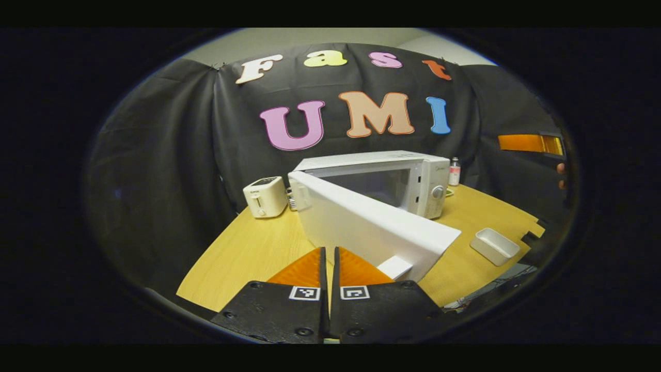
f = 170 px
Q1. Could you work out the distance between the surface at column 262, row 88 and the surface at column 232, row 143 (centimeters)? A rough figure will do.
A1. About 35 centimeters, straight-line.

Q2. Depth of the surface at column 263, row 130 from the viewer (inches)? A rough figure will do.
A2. Its depth is about 28 inches.

